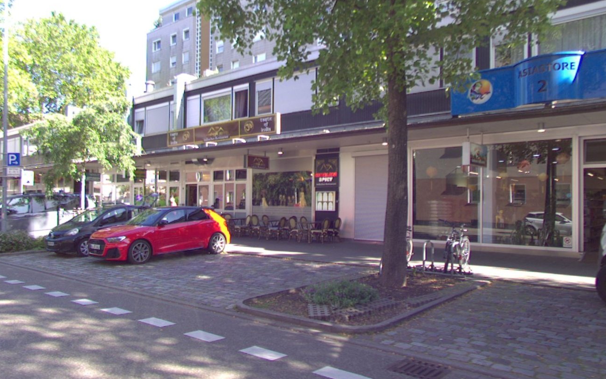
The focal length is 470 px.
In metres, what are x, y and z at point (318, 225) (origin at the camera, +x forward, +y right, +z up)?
(17.51, 0.57, -1.31)

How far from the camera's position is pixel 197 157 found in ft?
68.5

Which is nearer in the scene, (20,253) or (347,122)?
(20,253)

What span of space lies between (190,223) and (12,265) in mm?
4700

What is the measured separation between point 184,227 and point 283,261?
116 inches

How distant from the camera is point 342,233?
16.8 meters

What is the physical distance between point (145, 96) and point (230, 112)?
23.1ft

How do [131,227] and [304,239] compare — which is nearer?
[131,227]

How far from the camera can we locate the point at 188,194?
22.8 m

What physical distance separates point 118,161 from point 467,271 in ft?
43.3

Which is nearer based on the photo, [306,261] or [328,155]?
[306,261]

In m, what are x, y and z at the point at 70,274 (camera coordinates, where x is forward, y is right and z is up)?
(10.50, -5.34, -1.89)

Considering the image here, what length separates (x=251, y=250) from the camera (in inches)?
573

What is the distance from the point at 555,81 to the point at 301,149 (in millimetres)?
9369

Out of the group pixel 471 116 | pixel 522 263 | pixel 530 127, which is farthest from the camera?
pixel 530 127

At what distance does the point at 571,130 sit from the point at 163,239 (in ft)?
36.4

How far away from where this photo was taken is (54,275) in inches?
408

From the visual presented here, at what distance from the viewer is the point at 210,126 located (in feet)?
60.5

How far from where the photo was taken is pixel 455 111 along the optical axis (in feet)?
39.9

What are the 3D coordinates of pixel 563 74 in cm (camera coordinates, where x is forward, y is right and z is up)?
(1037, 568, 244)

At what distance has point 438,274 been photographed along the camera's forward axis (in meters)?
9.34

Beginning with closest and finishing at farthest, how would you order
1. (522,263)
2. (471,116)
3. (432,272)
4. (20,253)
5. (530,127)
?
(432,272) → (522,263) → (471,116) → (530,127) → (20,253)

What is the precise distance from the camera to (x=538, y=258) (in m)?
12.1
